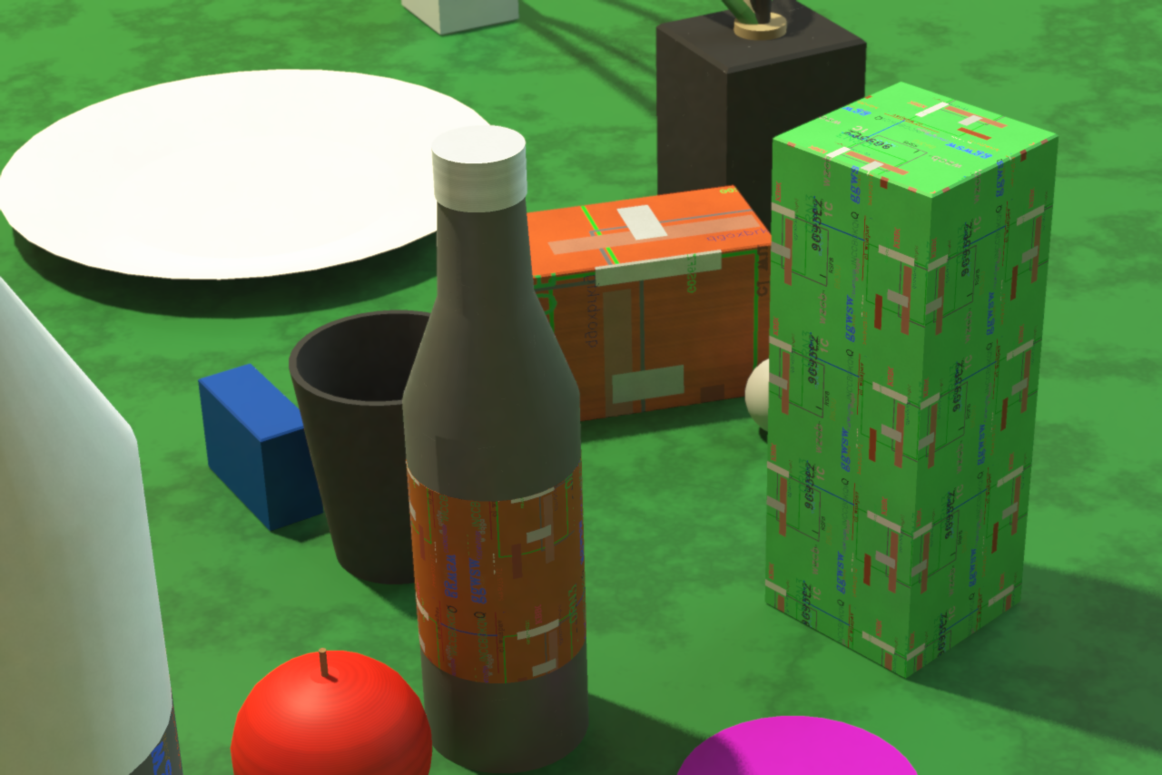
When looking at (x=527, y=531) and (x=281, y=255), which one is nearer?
(x=527, y=531)

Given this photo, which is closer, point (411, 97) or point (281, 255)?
point (281, 255)

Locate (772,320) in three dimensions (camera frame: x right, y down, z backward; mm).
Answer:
(70, -24, -863)

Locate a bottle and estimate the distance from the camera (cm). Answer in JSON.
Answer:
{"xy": [495, 480], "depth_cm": 77.9}

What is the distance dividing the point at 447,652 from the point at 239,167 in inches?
21.06

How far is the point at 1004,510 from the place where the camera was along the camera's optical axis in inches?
35.00

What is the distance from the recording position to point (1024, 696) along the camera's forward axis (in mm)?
871

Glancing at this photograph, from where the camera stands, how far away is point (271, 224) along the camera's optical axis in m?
1.227

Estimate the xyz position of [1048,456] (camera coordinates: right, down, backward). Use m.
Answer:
(0.202, 0.030, -1.017)

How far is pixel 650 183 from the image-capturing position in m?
1.269

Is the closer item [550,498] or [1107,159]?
[550,498]

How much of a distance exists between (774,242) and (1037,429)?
0.241 metres

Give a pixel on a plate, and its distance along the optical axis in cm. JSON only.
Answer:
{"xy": [235, 174], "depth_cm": 128.3}

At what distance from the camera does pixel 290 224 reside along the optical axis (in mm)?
1227

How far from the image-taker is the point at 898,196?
794 millimetres

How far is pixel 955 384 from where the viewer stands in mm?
834

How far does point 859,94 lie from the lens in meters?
1.154

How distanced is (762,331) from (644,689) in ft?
0.747

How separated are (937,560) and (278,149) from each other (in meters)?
0.570
